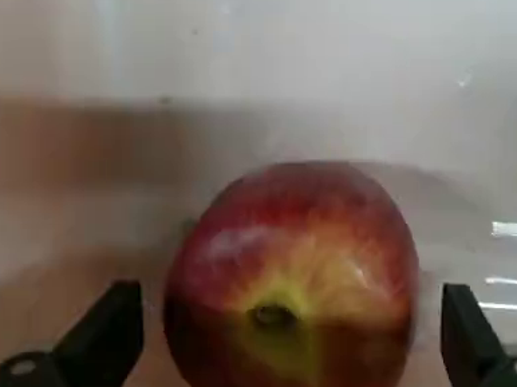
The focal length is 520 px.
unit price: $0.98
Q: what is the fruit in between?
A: two dark gripper fingers
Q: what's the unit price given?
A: the unit price is $0.98.
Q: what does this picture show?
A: it's a close-up of a red and yellow apple on a pale, shiny surface, with dark gripper fingers on both sides.
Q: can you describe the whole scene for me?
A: a red apple with a yellow patch around its stem hollow sits on a pale, shiny surface. dark gripper fingers poke in at the lower left and right, on either side of it. there are soft brownish shadows or reflections on the left and a few bright glints on the right.
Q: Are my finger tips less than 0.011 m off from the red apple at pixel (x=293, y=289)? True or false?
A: false
